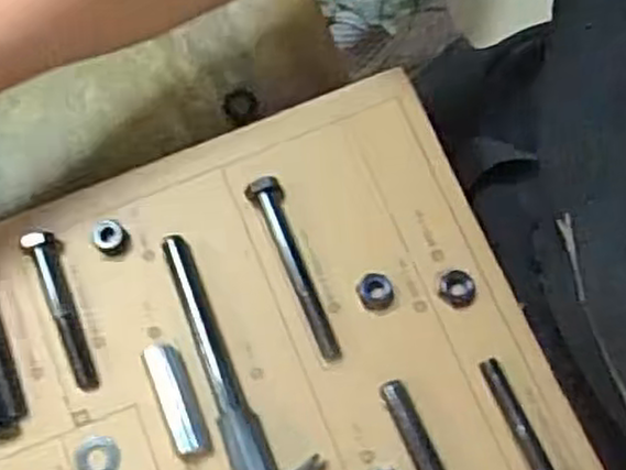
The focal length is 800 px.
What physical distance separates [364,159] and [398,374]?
10.8 centimetres

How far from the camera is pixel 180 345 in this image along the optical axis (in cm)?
37.1

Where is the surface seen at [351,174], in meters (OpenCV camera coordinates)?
(0.019, -0.030, 0.395)

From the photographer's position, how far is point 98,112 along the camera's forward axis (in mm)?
442

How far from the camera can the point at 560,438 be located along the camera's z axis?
13.95 inches

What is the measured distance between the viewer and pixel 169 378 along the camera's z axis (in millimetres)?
359

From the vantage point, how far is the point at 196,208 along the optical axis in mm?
388

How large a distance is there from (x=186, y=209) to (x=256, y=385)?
92 mm

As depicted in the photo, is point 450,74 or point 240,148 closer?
point 240,148

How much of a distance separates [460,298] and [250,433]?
0.115 m

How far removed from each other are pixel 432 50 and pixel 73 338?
103.6 cm

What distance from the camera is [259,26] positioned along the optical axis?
1.491ft

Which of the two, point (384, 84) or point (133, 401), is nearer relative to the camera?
point (133, 401)

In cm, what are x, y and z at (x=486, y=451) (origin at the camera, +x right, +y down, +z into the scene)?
(7.7, 9.6, 35.1)

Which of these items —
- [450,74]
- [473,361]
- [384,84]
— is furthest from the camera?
[450,74]

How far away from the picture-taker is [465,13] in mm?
1361

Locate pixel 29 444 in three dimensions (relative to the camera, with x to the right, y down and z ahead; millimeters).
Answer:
(-130, 96, 359)

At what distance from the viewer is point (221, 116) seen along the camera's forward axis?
44.2cm

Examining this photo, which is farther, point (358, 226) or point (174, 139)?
point (174, 139)

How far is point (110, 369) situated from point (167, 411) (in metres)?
0.038

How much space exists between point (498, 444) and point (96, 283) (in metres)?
0.202

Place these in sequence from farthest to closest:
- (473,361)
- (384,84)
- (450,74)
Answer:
(450,74), (384,84), (473,361)

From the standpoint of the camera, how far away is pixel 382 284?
0.375 m
